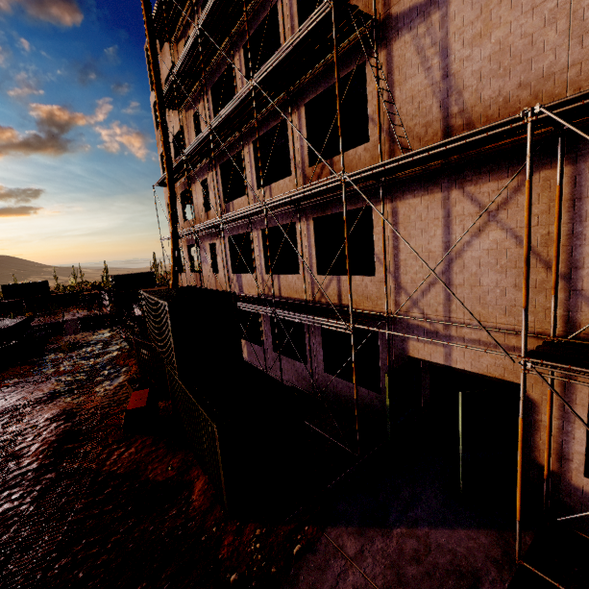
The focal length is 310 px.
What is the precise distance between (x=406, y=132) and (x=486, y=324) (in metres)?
5.32

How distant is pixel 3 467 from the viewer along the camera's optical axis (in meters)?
10.7

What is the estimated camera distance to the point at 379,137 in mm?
8554

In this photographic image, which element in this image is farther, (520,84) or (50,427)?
(50,427)

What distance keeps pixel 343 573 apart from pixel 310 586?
2.26 feet

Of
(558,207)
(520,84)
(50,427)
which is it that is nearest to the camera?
(558,207)

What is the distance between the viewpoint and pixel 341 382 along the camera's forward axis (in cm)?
1180

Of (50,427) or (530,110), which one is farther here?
(50,427)

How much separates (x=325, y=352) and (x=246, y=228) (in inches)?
308

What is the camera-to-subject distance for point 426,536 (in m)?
6.49

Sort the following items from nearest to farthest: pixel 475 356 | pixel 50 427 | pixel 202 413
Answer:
pixel 475 356 → pixel 202 413 → pixel 50 427

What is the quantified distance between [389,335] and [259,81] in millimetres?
9567

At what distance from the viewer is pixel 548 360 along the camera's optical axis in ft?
16.7

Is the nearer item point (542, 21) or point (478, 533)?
point (542, 21)

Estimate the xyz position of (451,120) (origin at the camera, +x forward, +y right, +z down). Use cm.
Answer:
(721, 367, -407)

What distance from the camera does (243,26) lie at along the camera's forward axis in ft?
44.6

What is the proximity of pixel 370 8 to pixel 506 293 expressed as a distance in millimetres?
8419

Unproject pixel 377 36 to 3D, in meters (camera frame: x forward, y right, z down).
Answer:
(8.22, 2.19, -6.84)

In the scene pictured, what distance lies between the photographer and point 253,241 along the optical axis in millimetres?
15353

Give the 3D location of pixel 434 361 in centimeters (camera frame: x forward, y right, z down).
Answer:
(844, 389, 187)

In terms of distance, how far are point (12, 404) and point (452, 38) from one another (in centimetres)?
2305

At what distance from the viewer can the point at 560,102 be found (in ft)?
14.2

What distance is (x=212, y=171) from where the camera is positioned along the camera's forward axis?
59.1ft
